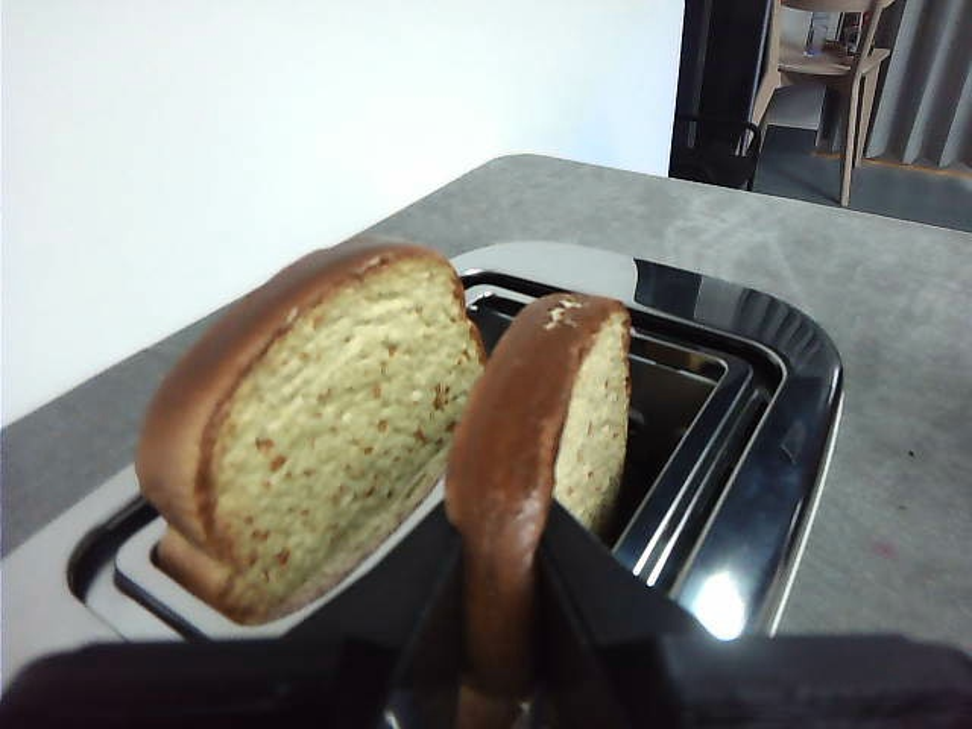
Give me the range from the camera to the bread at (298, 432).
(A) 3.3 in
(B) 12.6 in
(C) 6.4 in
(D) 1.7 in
(C) 6.4 in
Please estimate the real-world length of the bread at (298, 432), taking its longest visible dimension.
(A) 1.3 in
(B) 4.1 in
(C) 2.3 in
(B) 4.1 in
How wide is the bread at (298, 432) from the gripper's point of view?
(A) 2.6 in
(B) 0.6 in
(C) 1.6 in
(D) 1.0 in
(A) 2.6 in
